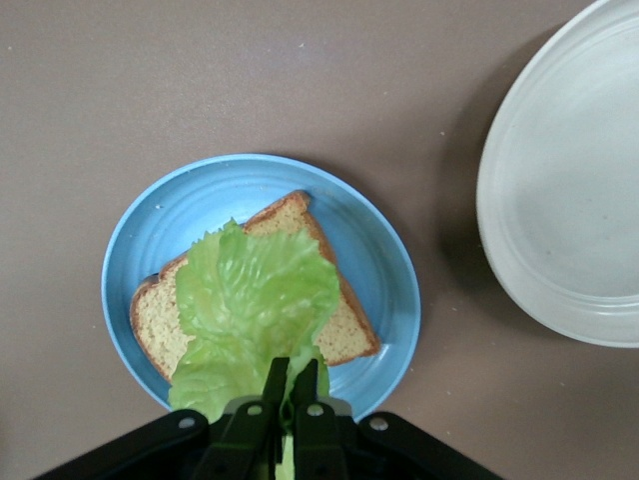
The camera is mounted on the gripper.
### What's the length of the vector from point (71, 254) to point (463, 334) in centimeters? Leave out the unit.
27.7

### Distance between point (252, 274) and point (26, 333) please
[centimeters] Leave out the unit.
23.9

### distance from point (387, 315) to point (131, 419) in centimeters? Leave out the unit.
22.5

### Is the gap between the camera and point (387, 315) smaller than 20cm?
no

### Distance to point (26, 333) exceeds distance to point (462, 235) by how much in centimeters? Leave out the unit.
4.6

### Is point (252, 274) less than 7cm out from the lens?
no

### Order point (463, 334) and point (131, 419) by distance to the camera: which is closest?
point (463, 334)

